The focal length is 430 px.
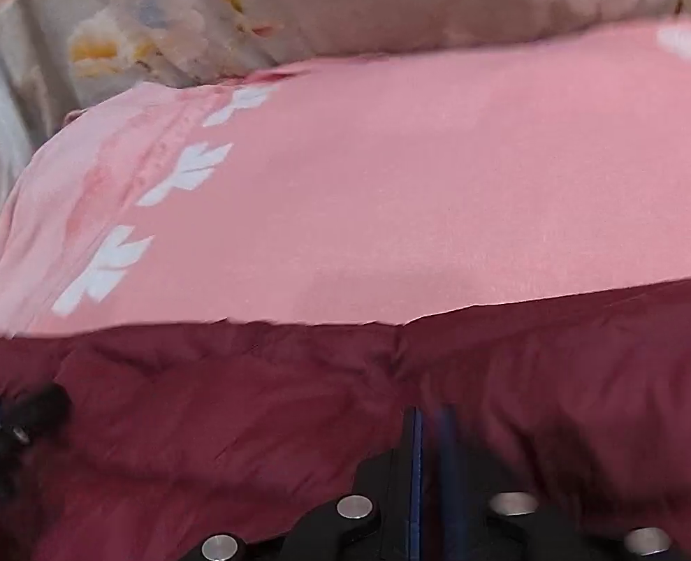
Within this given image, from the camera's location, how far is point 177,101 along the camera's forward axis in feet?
1.95

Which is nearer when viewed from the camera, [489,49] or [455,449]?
[455,449]

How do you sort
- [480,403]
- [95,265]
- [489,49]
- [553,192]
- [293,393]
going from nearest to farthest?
[480,403], [293,393], [553,192], [95,265], [489,49]

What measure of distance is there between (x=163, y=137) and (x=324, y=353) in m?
0.49

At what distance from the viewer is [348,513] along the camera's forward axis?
7.3 centimetres

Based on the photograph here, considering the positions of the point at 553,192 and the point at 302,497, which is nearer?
the point at 302,497

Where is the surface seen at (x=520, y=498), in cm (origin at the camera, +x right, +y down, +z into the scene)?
(3.2, 4.2, 7.1)

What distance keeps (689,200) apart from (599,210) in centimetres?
5.9

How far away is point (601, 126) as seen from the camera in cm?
26.1

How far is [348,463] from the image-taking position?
0.12 meters

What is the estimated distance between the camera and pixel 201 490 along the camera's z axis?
0.419 feet

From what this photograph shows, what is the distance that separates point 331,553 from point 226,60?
680 mm

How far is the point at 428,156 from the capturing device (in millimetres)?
308

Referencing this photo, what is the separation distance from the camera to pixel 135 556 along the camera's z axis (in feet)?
0.37

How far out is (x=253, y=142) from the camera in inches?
17.49

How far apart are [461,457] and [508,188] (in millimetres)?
202

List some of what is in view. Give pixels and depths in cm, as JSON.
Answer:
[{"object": "pink sheet", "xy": [457, 193], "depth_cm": 26.4}]

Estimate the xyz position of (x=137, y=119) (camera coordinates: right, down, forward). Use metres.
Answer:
(-0.314, -0.236, 0.552)
